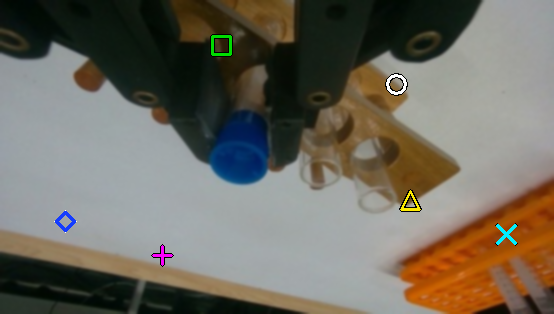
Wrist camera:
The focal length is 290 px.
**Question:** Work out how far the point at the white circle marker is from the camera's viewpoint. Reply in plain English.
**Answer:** It's 19.3 cm away.

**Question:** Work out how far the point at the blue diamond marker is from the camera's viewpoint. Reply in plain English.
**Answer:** The depth is 29.2 cm.

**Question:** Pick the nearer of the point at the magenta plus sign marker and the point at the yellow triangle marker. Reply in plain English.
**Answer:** That would be the point at the yellow triangle marker.

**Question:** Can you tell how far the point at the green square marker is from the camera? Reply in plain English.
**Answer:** That's 8.4 cm.

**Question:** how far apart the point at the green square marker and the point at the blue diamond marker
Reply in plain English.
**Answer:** approx 30.7 cm

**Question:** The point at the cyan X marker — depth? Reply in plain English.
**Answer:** About 30.1 cm from the camera.

